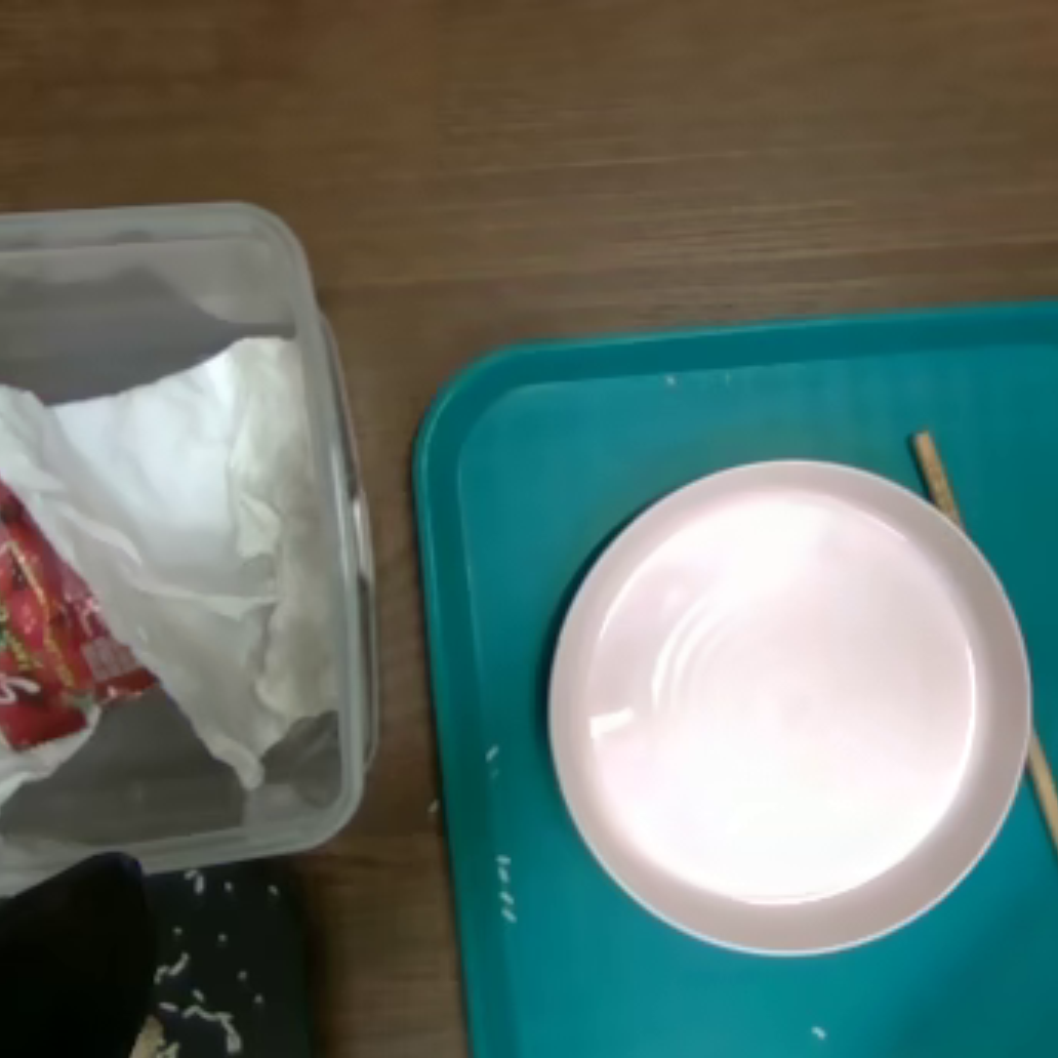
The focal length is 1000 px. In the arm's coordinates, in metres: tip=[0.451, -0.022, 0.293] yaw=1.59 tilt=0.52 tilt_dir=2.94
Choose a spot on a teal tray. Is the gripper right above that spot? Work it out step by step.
Teal tray: at (496, 616)
Where the gripper would land: (538, 679)
Gap right in the picture ≈ -0.016 m
Gap up in the picture ≈ 0.023 m
Picture right, in the arm's axes = (cos(yaw), sin(yaw)) = (cos(1.59), sin(1.59)) = (-0.019, 1.000)
Picture up, in the arm's axes = (-sin(yaw), cos(yaw)) = (-1.000, -0.019)
Move = gap right * picture right + gap up * picture up = -0.016 * (-0.019, 1.000) + 0.023 * (-1.000, -0.019) = (-0.023, -0.016) m
Target = tip + move = (0.451, -0.022) + (-0.023, -0.016) = (0.428, -0.038) m
Length of the move = sqrt((-0.023)^2 + (-0.016)^2) = 0.028 m
Lined up (within 0.02 m)? 0.028 >= 0.02, so no
